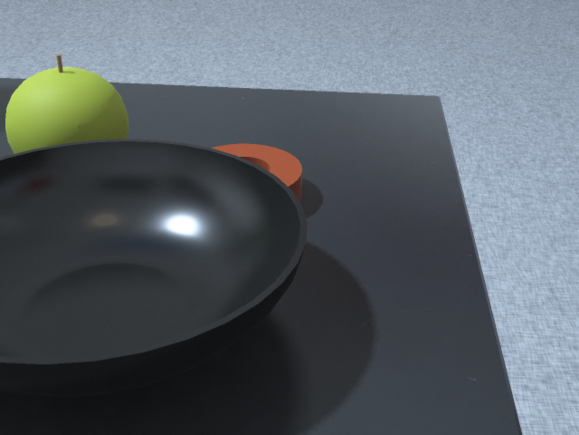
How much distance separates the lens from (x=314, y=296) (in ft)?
1.214

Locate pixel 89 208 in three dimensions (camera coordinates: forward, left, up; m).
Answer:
(0.406, 0.106, 0.005)

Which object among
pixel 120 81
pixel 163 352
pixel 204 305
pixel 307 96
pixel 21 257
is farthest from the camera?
pixel 120 81

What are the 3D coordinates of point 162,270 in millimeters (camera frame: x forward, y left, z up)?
(381, 63, -26)

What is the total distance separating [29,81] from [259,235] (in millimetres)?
177

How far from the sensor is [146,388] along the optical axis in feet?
1.027

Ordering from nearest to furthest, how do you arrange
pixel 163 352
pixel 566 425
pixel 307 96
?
pixel 163 352
pixel 307 96
pixel 566 425

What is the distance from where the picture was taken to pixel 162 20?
12.593ft

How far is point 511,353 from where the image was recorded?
163.0cm

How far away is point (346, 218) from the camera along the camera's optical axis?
436 millimetres

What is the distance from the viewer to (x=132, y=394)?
1.016ft

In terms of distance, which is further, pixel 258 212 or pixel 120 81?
pixel 120 81

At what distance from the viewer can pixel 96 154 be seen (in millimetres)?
409

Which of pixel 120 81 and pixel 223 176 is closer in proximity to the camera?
pixel 223 176

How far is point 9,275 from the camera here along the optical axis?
1.212ft

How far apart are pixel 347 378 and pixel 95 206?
17.0cm

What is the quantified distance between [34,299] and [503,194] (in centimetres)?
204.8

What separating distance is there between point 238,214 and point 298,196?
65 mm

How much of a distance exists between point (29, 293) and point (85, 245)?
0.142 feet

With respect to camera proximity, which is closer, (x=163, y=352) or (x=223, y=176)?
(x=163, y=352)

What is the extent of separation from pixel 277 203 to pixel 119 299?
3.41 inches

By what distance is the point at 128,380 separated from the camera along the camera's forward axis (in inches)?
10.59

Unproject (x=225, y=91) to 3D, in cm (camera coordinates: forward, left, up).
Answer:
(61.2, 5.1, 10.0)
